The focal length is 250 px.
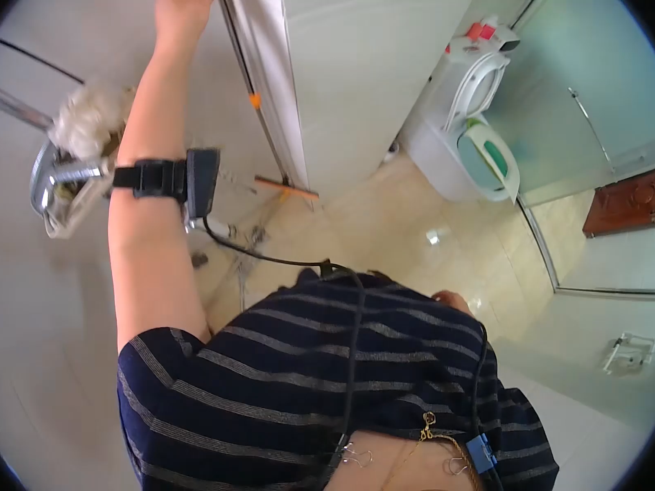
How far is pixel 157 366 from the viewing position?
12.6 centimetres

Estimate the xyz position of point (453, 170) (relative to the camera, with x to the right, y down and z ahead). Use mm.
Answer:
(665, -389, 1156)

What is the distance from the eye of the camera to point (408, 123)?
3.787 ft

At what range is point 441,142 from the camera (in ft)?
3.50

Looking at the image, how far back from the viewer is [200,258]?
1.31 metres

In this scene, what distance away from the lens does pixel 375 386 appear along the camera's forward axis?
0.570 ft

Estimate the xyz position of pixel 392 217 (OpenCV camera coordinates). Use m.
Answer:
(0.355, -0.152, 1.343)

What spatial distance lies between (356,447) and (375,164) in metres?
1.38

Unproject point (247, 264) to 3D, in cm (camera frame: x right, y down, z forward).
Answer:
(-46.3, 11.3, 140.8)

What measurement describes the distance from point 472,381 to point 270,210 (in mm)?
1303

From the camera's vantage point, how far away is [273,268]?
1445 mm

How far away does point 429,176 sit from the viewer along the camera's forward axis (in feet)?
4.51

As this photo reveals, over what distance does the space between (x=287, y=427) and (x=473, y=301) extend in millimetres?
1647

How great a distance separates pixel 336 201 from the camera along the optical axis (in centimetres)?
138.2

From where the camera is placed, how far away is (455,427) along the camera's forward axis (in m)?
0.14
